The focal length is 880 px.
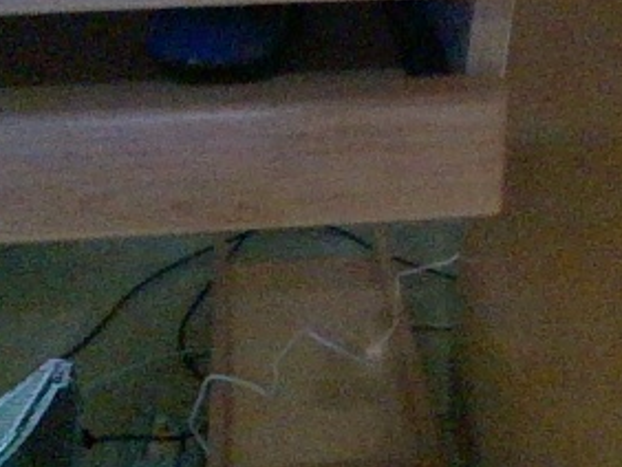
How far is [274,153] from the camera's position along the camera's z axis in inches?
11.20

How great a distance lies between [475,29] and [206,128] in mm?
93

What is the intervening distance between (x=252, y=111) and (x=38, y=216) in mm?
78

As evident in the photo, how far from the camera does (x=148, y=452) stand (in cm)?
106.6

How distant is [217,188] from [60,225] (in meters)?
0.053

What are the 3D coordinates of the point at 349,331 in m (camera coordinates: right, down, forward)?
(0.050, 0.123, 1.112)

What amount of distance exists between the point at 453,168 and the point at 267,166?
0.203 ft

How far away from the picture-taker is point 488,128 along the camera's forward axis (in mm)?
290

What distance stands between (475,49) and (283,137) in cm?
7.0

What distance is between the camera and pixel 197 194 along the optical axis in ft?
0.950

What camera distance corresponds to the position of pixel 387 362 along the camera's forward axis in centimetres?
106.4

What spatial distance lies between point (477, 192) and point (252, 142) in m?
0.079

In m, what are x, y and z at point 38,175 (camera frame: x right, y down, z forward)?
(-0.086, -0.019, 0.283)

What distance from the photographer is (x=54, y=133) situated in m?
0.278

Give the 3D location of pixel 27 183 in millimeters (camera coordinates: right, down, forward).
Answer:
(-90, -16, 285)

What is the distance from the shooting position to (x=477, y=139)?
0.952 ft

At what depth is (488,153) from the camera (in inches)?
11.54

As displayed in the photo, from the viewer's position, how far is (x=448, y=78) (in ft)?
0.956
